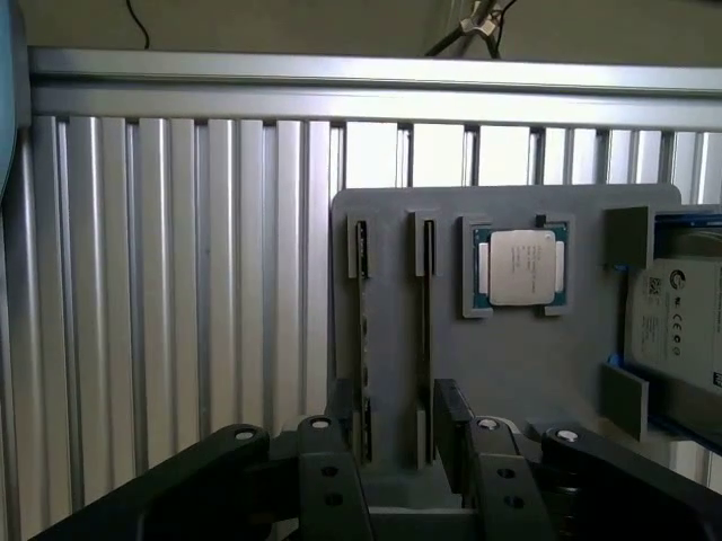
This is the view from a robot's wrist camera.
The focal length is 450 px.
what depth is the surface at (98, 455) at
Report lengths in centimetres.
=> approx. 27.4 centimetres
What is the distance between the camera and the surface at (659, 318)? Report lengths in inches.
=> approx. 9.2 inches
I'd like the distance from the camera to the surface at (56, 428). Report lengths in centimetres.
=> approx. 27.2 centimetres
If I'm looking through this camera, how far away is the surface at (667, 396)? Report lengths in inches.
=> approx. 9.0 inches
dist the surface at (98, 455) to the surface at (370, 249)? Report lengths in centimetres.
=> approx. 21.4 centimetres
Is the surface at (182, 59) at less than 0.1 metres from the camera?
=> no
